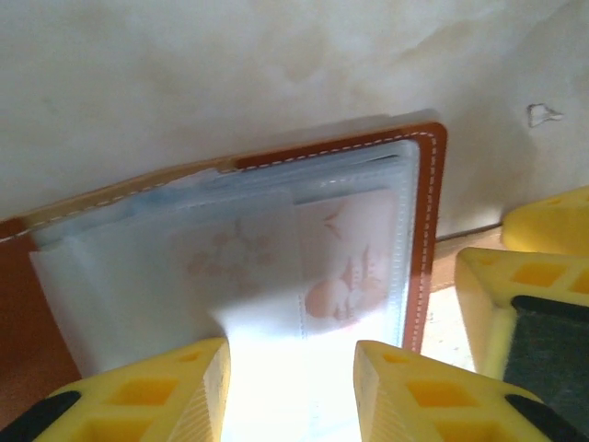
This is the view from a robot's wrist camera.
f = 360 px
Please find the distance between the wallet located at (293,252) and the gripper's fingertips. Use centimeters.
approximately 2.7 centimeters
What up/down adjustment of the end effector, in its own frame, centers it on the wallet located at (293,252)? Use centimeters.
2.4 centimeters up
